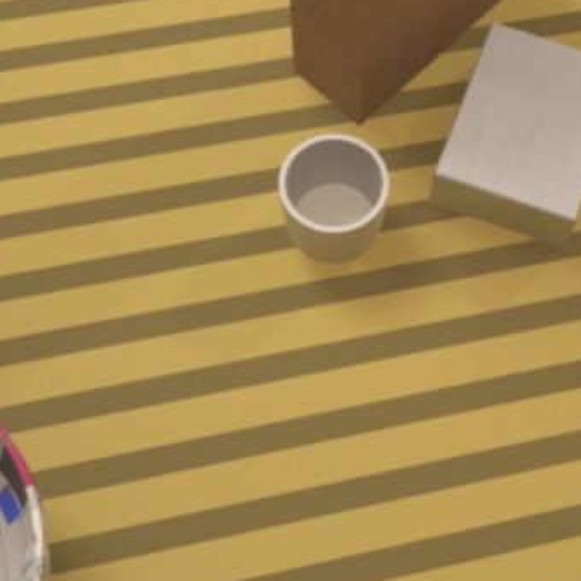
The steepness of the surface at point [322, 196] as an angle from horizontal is 1°.
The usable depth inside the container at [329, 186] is 0.03 m.
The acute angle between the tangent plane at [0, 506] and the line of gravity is 39°.
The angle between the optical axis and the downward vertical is 21°.
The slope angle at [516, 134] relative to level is 0°.
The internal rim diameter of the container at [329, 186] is 0.04 m.
